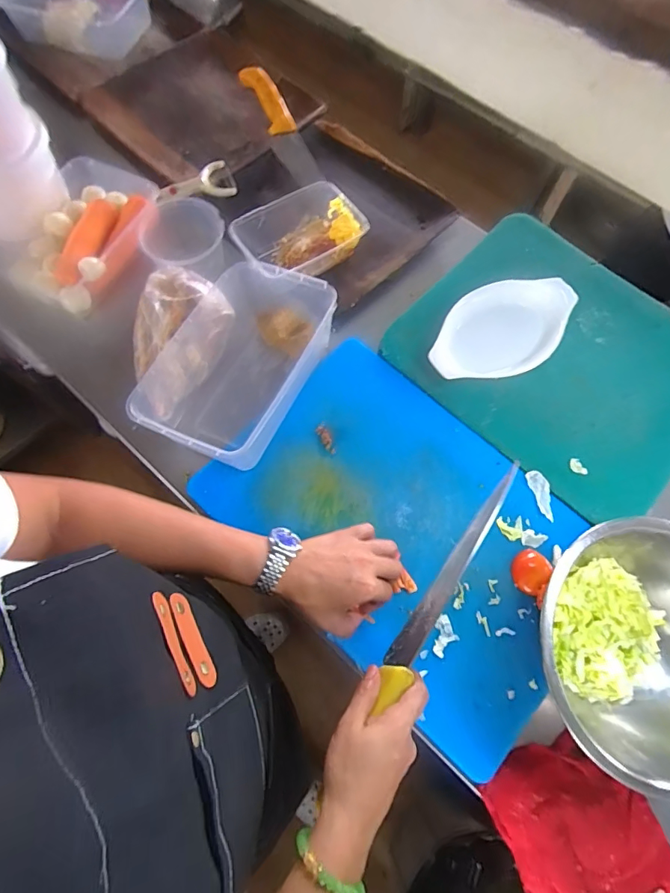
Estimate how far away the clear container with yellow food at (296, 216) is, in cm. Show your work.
Endpoints: (246, 258), (354, 204)
True span ≈ 17.4 cm
Span in the image = √((354 − 246)² + (258 − 204)²) = 121 px
Focal length ≈ 460 px
Distance = focal length × true span ÷ span in the image = 460 × 17.4 ÷ 121 = 66.1 cm
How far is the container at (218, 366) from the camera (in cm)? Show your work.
Endpoints: (291, 271), (185, 446)
True span ≈ 25.7 cm
Span in the image = √((291 − 185)² + (446 − 271)²) = 205 px
Distance = focal length × true span ÷ span in the image = 460 × 25.7 ÷ 205 = 57.7 cm
